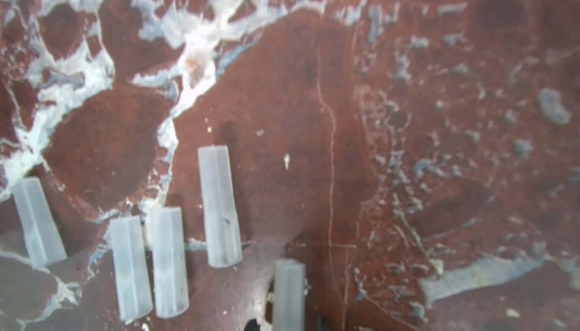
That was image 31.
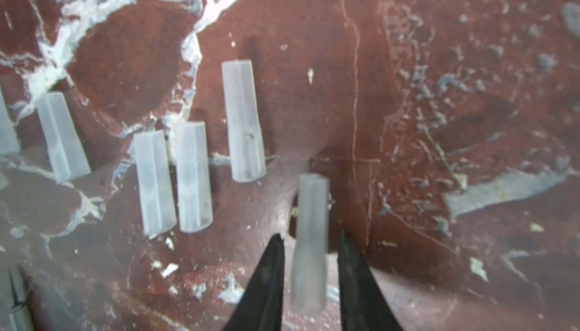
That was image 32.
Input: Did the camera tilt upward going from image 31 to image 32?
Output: No.
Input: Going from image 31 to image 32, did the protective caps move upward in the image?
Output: Yes.
